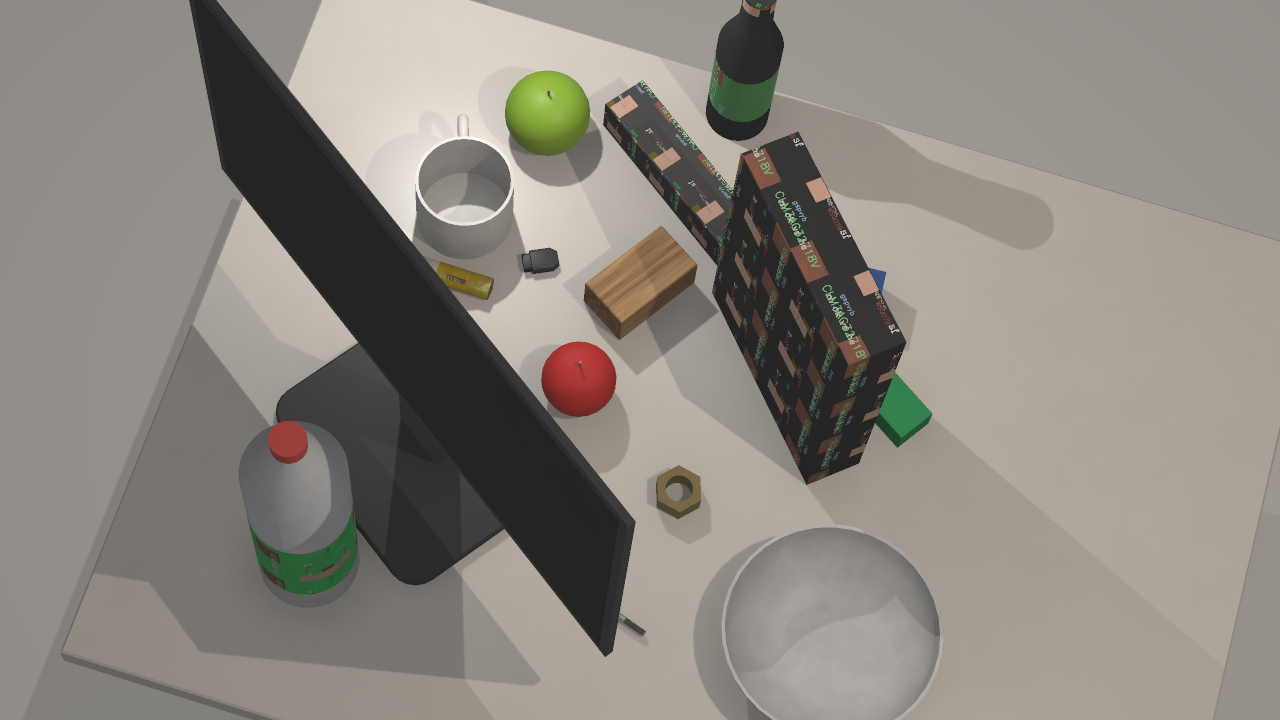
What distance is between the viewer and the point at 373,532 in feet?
7.942

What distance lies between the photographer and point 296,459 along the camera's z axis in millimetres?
2135

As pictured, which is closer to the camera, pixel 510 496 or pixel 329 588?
pixel 510 496

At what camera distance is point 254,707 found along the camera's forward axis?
236.7 centimetres

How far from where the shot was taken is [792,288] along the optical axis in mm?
2269

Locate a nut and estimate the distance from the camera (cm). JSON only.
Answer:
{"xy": [681, 478], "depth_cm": 245.2}

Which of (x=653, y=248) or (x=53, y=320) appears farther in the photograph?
(x=53, y=320)

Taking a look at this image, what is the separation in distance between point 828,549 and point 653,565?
156mm

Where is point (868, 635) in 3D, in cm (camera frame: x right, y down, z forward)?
(20.1, 24.3, 241.8)

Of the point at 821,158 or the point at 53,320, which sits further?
the point at 53,320

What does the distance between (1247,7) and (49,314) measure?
1.538m

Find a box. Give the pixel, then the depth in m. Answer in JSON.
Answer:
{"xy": [671, 164], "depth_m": 2.532}

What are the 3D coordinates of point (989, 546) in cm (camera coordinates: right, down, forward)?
(31.3, 16.7, 245.9)

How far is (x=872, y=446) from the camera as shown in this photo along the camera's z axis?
2.488 meters

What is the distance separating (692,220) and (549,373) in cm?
21.1

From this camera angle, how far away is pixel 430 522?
2.427m

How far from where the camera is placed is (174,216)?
328.7 centimetres

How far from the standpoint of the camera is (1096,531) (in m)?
2.471

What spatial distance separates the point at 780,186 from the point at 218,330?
0.565 meters
